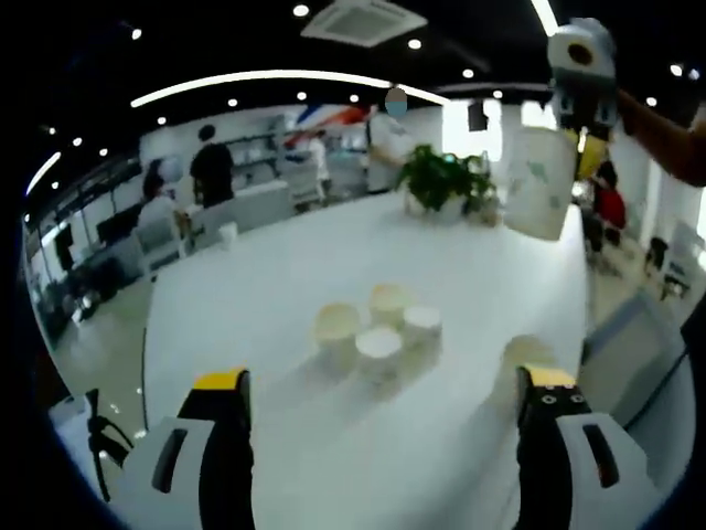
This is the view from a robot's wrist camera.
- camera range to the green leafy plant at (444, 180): 0.76m.
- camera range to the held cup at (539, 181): 0.14m.
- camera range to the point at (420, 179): 0.82m.
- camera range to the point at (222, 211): 0.87m.
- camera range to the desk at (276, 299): 0.48m.
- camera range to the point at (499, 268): 0.54m.
